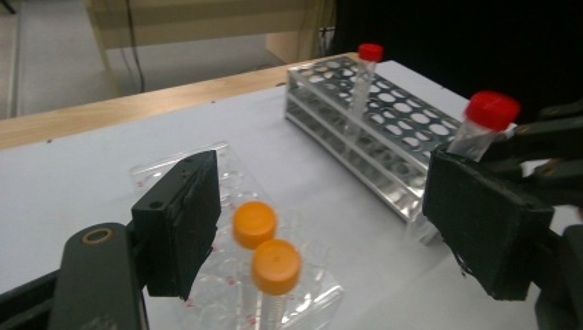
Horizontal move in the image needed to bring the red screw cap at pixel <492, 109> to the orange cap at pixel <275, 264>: left.
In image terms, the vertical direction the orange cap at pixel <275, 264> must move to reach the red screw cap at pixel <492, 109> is up.
